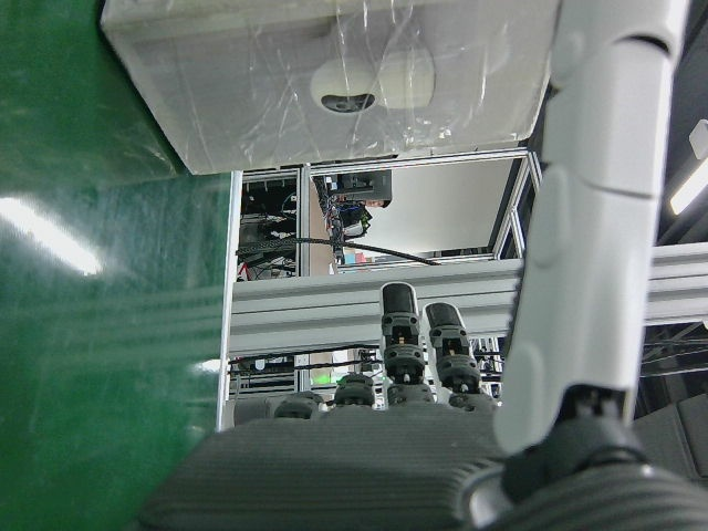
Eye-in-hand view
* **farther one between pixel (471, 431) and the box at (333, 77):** the box at (333, 77)
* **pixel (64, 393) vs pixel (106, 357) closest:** pixel (64, 393)
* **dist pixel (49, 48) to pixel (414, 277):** 33.8 cm
